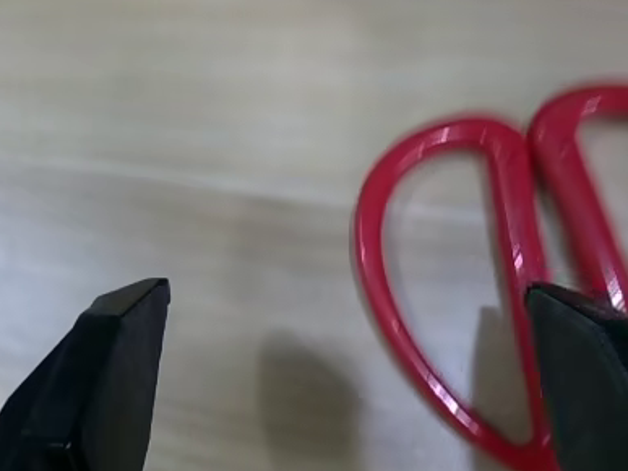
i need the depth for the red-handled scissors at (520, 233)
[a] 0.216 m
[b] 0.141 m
[b] 0.141 m

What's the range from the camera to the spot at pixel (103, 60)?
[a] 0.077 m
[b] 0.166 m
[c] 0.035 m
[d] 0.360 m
[b] 0.166 m

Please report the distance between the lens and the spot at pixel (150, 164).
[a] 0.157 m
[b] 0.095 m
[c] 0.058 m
[a] 0.157 m

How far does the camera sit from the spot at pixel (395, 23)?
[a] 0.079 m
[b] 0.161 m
[b] 0.161 m

